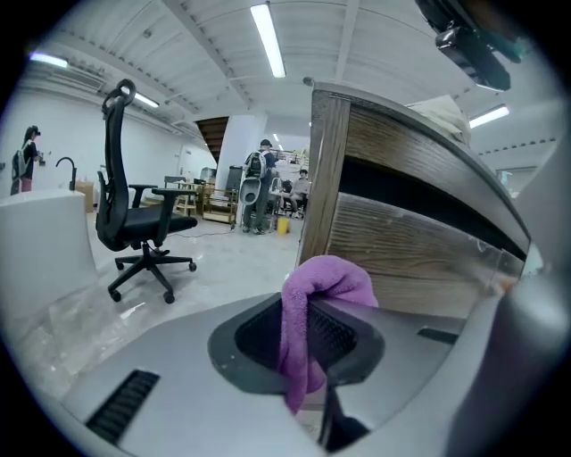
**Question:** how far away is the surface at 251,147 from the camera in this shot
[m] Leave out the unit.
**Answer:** 2.648

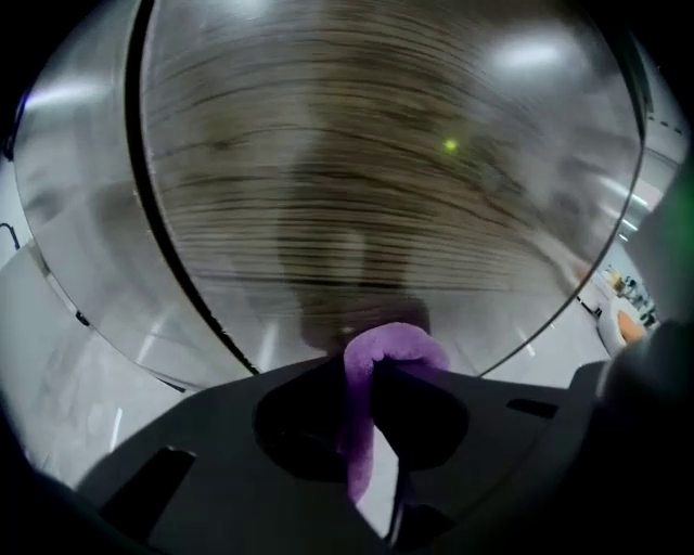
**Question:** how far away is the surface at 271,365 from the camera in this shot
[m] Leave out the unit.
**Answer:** 0.125

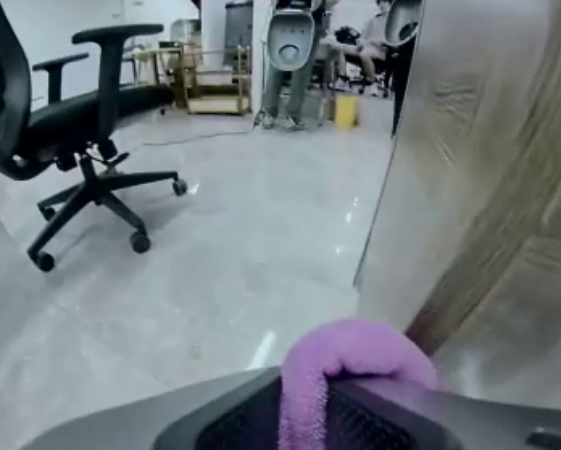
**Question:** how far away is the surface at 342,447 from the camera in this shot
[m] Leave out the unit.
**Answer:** 0.072

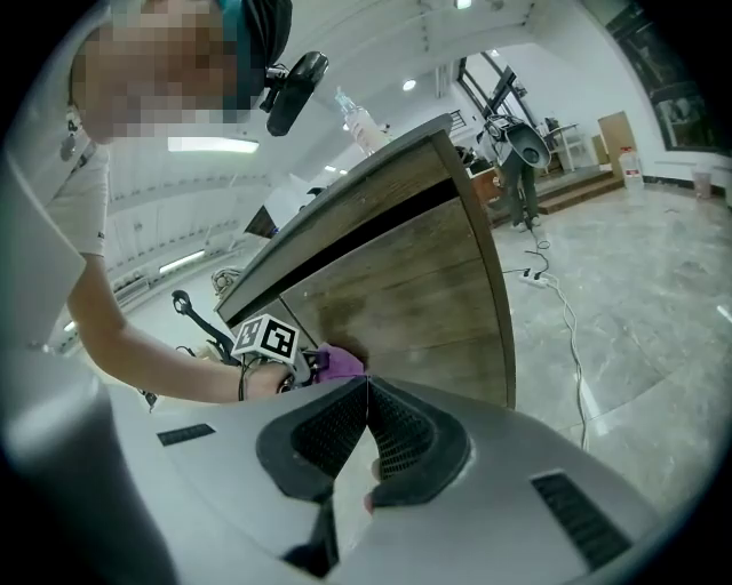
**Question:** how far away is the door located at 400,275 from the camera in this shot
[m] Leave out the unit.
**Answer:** 0.244

